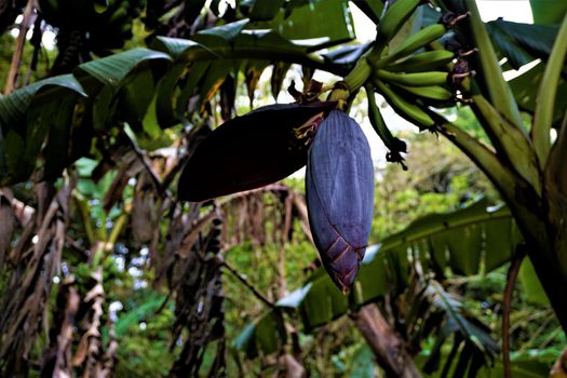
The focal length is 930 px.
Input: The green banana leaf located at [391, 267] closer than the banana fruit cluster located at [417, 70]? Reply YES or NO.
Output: NO
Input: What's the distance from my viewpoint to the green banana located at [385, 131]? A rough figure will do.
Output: 123 centimeters
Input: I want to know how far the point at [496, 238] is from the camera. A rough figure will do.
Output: 233 centimeters
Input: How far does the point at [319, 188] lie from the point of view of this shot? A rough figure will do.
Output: 99 centimeters
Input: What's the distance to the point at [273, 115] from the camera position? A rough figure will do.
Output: 102 centimeters
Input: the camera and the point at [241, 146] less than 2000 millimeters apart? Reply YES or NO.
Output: YES
